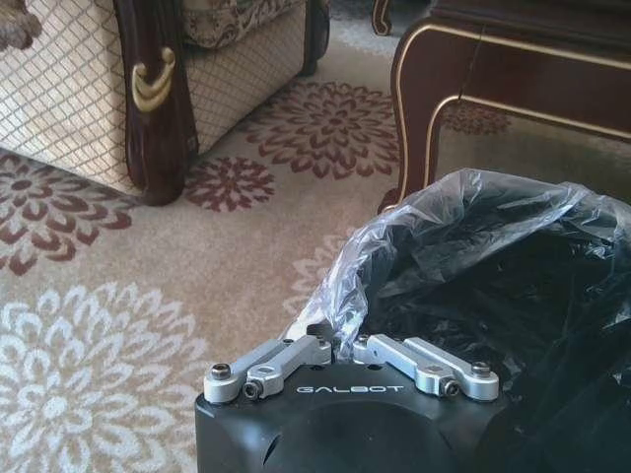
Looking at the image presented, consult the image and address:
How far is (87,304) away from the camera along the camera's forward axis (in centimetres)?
67.5

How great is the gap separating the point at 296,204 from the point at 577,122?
56.0 cm

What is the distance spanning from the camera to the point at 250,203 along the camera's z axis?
0.90 meters

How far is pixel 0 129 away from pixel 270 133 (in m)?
0.62

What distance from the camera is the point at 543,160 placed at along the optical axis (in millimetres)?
1133

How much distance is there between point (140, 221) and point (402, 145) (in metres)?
0.57

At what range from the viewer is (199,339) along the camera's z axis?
0.65 m

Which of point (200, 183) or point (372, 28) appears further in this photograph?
point (372, 28)

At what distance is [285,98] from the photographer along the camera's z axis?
128.8 cm

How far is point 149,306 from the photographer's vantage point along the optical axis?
68.3 centimetres

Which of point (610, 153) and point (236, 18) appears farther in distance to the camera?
point (610, 153)

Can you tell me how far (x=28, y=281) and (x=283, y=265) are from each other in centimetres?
46.6

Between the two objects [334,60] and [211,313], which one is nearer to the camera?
[211,313]

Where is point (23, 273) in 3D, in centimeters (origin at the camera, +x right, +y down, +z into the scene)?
(-54.4, 5.8, 71.2)

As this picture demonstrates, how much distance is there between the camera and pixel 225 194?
0.92 meters

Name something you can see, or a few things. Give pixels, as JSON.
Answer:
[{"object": "trash bin", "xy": [493, 315]}]

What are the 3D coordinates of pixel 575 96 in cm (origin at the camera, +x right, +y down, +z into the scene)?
(38.7, -22.0, 57.7)

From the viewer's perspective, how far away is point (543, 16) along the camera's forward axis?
1.735 ft
